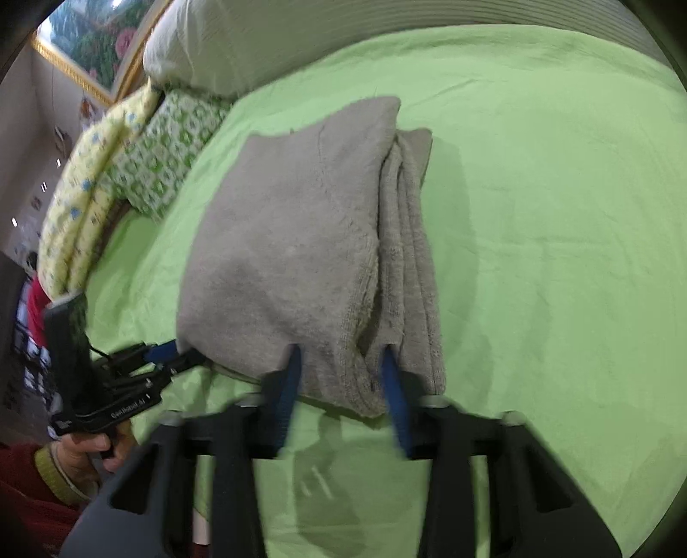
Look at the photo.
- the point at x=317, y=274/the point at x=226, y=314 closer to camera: The point at x=317, y=274
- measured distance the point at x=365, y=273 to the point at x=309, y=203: 76 millimetres
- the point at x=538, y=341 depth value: 134 millimetres
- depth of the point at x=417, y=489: 133 millimetres
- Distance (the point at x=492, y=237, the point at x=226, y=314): 206 millimetres
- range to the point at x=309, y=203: 178 millimetres
